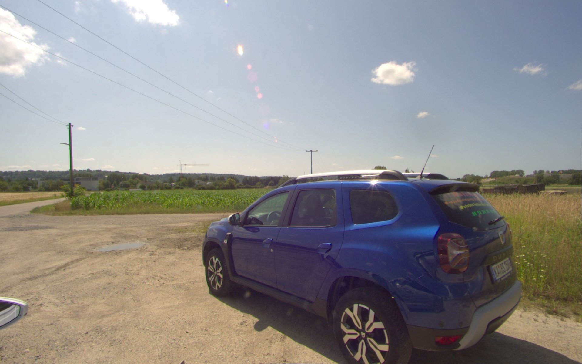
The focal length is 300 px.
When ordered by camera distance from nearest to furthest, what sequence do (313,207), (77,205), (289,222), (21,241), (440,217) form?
(440,217) < (289,222) < (313,207) < (21,241) < (77,205)

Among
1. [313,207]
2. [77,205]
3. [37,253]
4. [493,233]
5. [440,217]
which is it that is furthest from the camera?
[77,205]

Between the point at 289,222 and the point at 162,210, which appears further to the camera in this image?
the point at 162,210

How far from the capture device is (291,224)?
3359mm

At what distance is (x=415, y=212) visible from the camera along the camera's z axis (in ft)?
7.60

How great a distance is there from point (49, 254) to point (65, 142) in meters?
31.9

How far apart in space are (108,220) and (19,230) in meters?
3.49

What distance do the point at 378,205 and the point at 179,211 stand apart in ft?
53.6

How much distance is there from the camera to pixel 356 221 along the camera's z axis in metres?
2.82

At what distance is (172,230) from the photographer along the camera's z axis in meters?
10.8

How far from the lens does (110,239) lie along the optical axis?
30.0 feet

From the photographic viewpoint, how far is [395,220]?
2.37 metres

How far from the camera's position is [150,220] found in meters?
13.6

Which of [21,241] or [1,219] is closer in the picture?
[21,241]

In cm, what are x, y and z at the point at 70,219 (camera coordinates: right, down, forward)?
(-1069, 148, 1438)

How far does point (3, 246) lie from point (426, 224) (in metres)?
10.5

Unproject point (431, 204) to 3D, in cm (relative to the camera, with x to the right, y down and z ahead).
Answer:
(107, 13, 228)

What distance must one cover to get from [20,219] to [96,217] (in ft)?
10.6

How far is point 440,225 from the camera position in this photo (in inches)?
85.6

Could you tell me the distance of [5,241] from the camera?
866 cm

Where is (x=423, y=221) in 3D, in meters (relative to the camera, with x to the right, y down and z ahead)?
(1.01, 0.25, 2.27)

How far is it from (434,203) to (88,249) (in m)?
8.49

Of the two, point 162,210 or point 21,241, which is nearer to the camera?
point 21,241
